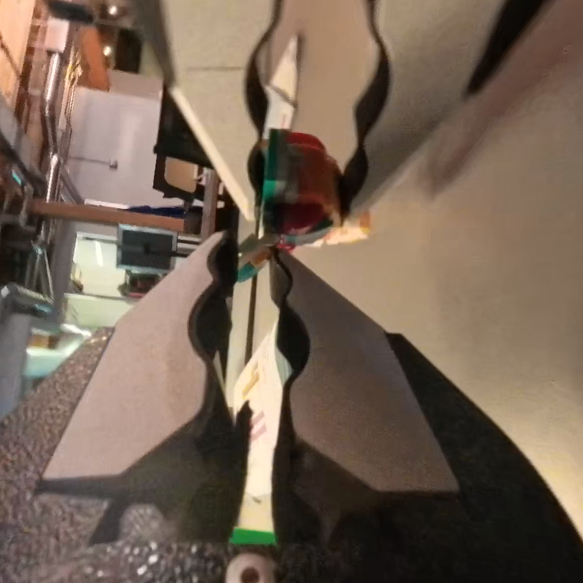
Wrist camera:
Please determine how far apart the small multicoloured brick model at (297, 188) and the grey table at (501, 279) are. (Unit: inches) roughly 2.7 in
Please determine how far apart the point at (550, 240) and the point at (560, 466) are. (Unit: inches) roughly 2.3 in
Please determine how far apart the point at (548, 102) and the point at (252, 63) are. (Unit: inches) roughly 3.3 in
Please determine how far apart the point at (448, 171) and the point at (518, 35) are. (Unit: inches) roughly 2.7 in
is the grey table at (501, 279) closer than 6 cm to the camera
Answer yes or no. no
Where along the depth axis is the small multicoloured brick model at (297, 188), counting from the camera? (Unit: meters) roughly 0.129 m
